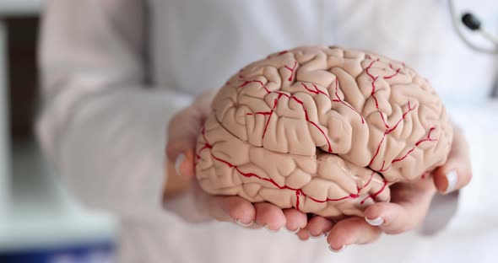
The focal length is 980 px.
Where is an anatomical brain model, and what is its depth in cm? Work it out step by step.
Pixel: (322, 130)
Endpoints: (198, 145), (446, 117)
Apparent span = √((446 − 198)² + (145 − 117)²) = 250 px
Real span ≈ 15.7 cm
Distance = focal length × real span / apparent span = 980 × 15.7 / 250 = 61.5 cm
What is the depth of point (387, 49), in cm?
77.8
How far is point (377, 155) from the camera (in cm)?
61.1
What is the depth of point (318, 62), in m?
0.640
